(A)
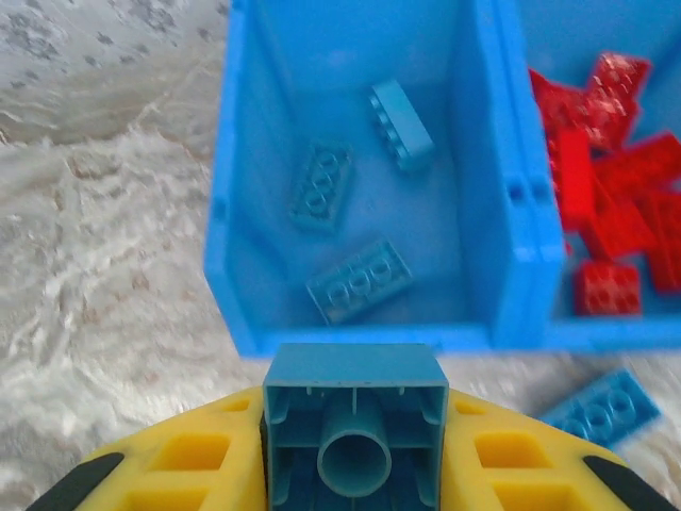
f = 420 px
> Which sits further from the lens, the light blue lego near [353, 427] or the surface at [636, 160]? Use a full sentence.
Measured from the camera, the farther of the surface at [636, 160] and the light blue lego near [353, 427] is the surface at [636, 160].
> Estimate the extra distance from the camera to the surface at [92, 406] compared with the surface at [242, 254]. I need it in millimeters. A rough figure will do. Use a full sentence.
Compared with the surface at [242, 254], the surface at [92, 406] is farther from the lens by 75 millimeters.
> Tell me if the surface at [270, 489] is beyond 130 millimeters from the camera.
no
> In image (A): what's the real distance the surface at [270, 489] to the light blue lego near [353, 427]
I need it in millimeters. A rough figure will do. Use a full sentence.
The distance separating the surface at [270, 489] and the light blue lego near [353, 427] is roughly 18 millimeters.
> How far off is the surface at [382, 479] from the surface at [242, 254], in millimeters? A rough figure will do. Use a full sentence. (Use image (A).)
The estimated distance from the surface at [382, 479] to the surface at [242, 254] is 164 millimeters.
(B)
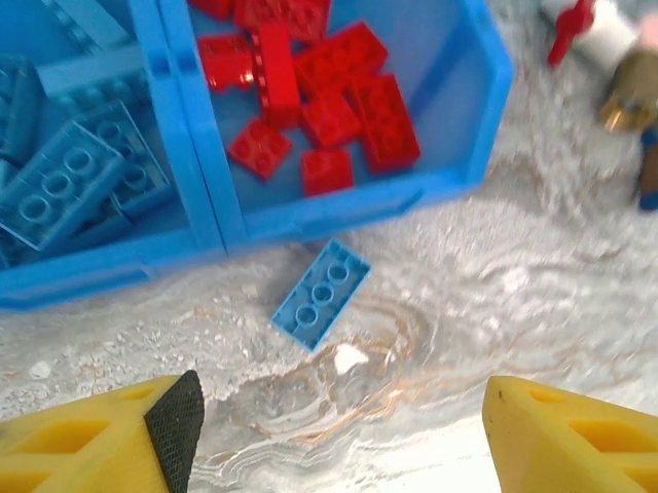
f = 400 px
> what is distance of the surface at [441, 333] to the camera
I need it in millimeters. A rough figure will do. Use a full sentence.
The estimated depth of the surface at [441, 333] from the camera is 270 millimeters.
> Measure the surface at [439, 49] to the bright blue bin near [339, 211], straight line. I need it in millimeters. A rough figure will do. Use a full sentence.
Between the surface at [439, 49] and the bright blue bin near [339, 211], the distance is 107 millimeters.
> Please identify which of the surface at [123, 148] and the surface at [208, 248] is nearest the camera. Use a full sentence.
Checking the surface at [123, 148] against the surface at [208, 248], the one with less depth is the surface at [208, 248].
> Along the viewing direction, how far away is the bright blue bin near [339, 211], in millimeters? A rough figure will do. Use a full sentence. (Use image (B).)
The distance from the camera to the bright blue bin near [339, 211] is 218 millimeters.
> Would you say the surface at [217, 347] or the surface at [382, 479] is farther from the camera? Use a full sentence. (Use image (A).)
For the surface at [217, 347] versus the surface at [382, 479], the deeper object is the surface at [217, 347].
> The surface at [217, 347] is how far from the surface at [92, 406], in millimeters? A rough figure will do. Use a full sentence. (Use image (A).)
In the real scene, the surface at [92, 406] and the surface at [217, 347] are separated by 99 millimeters, point to point.
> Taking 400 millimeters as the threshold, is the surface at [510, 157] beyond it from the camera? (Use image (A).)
no
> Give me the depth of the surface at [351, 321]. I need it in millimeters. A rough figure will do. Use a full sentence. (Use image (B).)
The camera depth at the surface at [351, 321] is 263 millimeters.
